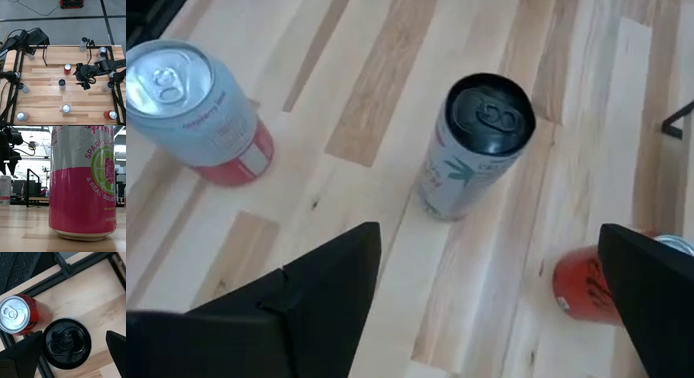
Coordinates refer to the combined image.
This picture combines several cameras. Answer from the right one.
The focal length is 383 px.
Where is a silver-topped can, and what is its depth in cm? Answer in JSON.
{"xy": [188, 110], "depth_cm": 22.4}
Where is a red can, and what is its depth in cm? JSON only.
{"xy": [581, 286], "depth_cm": 29.8}
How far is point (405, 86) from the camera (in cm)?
39.4
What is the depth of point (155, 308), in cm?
29.2
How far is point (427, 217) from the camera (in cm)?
35.4
